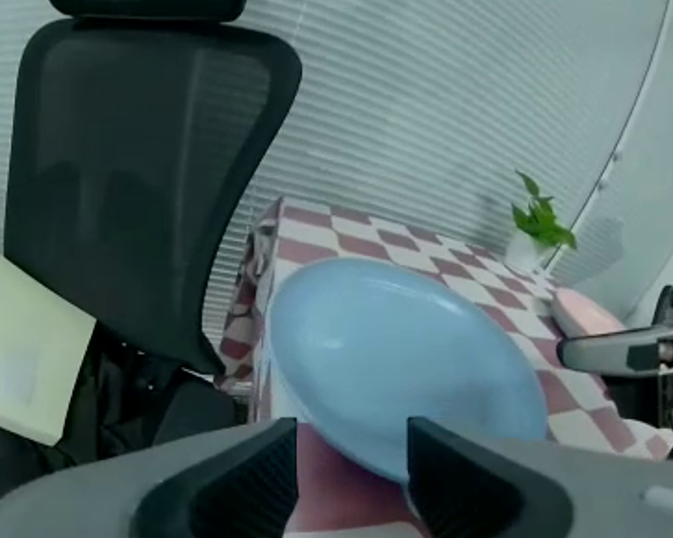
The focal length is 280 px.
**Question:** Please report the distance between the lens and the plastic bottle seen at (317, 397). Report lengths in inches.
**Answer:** I can't see the plastic bottle here.

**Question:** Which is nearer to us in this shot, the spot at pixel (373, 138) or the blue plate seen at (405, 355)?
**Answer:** The blue plate seen at (405, 355).

